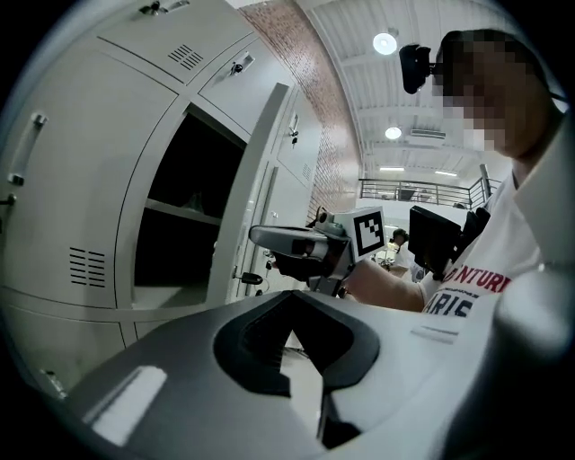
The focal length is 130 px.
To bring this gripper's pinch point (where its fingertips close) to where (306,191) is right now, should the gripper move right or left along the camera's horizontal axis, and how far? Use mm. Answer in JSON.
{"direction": "right", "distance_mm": 81}

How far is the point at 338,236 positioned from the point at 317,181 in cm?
173.9

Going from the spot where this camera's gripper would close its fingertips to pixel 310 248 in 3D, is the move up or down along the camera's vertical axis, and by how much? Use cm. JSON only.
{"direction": "up", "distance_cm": 2.7}

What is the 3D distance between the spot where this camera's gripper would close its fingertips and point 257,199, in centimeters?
32.1

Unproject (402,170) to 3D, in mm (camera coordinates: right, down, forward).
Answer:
(4715, -2385, 4393)

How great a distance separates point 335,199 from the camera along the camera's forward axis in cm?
249.4

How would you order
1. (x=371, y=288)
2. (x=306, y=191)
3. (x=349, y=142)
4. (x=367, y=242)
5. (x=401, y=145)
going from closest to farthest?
(x=367, y=242)
(x=371, y=288)
(x=306, y=191)
(x=349, y=142)
(x=401, y=145)

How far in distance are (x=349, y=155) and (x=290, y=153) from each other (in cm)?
364.4

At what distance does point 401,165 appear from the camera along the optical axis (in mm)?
4349

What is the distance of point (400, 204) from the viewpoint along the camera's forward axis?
3.884m

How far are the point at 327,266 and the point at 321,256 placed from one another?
0.015m

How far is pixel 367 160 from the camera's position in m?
5.034

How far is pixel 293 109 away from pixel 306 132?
13.2 centimetres

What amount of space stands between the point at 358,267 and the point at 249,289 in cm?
31.8

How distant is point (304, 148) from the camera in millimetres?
565

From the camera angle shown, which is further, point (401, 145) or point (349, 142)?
point (401, 145)

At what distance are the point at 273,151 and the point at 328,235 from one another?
0.364 m

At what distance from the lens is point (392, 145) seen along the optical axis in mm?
4273

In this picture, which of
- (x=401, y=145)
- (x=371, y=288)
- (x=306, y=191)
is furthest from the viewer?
(x=401, y=145)

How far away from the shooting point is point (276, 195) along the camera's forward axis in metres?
0.437

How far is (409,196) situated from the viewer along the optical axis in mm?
3964

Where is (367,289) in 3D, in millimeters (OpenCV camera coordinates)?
(131, 102, 193)

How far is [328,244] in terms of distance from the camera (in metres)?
0.170

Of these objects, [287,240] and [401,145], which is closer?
[287,240]

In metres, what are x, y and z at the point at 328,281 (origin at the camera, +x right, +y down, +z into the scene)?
(0.057, 0.076, 0.180)

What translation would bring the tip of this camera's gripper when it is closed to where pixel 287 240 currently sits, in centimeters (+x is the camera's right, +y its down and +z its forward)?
(-0.8, -3.8, 5.6)

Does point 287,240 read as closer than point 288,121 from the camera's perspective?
Yes
